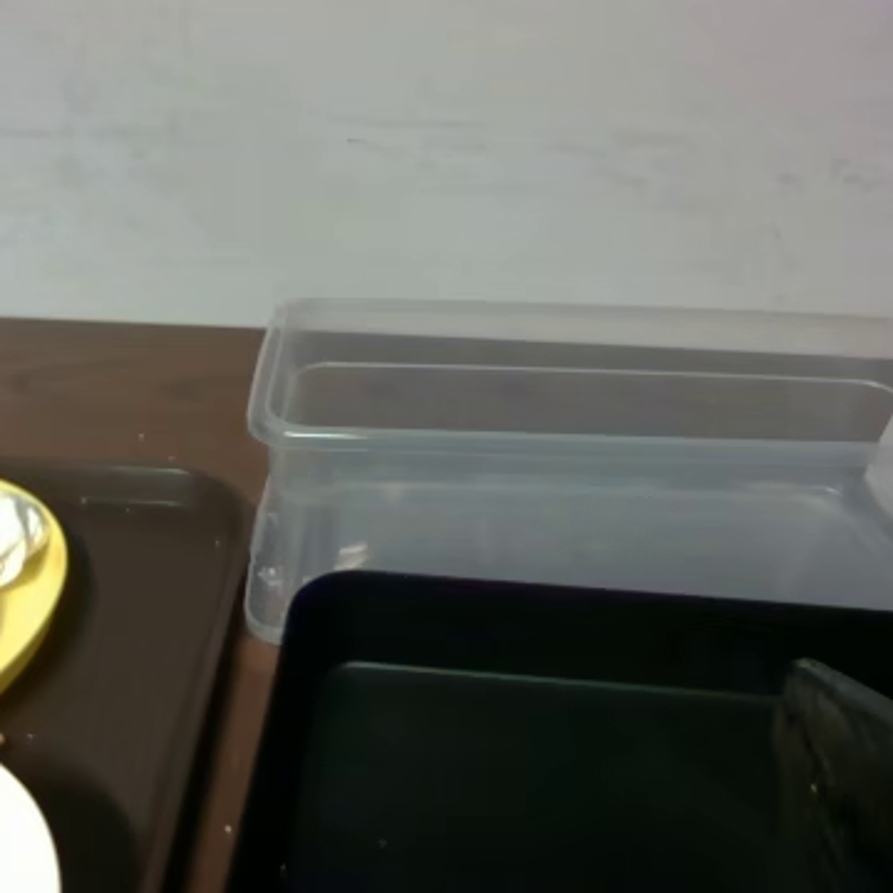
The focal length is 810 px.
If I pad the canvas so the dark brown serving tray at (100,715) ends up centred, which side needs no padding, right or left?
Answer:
Right
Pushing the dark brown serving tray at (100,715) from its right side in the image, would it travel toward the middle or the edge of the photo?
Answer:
The edge
